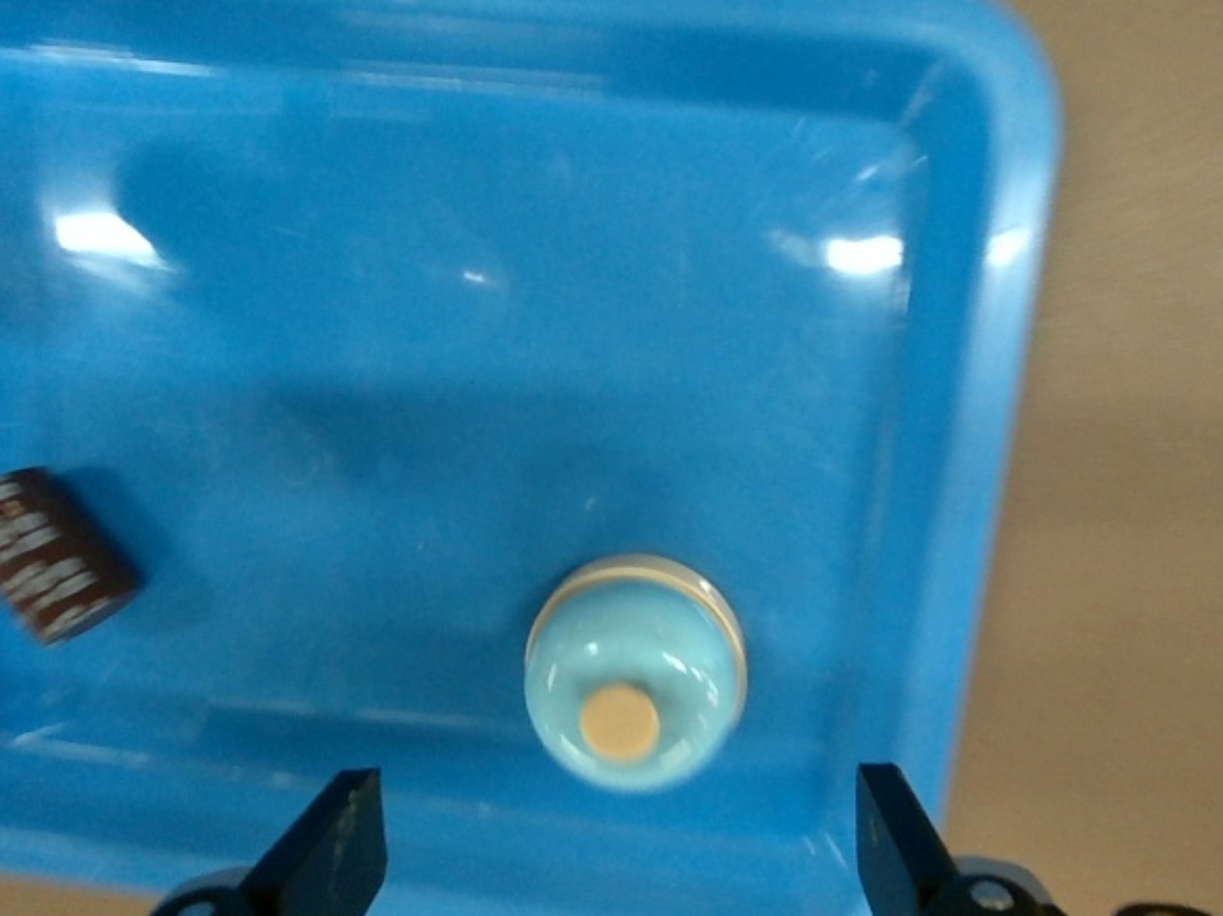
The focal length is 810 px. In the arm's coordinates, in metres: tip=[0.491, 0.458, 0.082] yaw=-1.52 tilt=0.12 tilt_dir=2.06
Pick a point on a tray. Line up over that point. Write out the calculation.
Tray: pixel (979, 257)
Going straight down, the gripper lands at: (643, 704)
Offset right in the image ≈ 0.080 m
Offset up in the image ≈ 0.107 m
Image right, in the arm's axes = (cos(yaw), sin(yaw)) = (cos(-1.52), sin(-1.52)) = (0.051, -0.999)
Image up, in the arm's axes = (-sin(yaw), cos(yaw)) = (0.999, 0.051)
Move = offset right × image right + offset up × image up = 0.080 × (0.051, -0.999) + 0.107 × (0.999, 0.051) = (0.111, -0.074) m
Target = tip + move = (0.491, 0.458) + (0.111, -0.074) = (0.602, 0.384) m
Distance to move = √(0.111² + (-0.074)²) = 0.133 m
Lined up before moving (within 0.02 m)? 0.133 ≥ 0.02, so no
